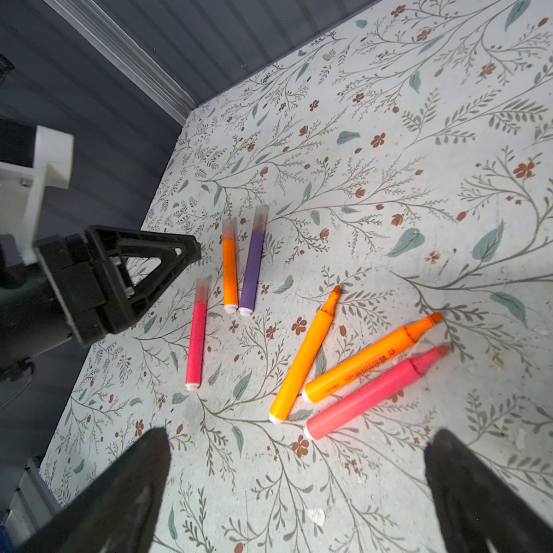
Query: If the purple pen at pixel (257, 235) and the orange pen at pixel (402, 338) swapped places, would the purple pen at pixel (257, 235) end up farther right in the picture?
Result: yes
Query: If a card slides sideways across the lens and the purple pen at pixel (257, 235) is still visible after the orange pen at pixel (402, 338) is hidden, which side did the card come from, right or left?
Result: right
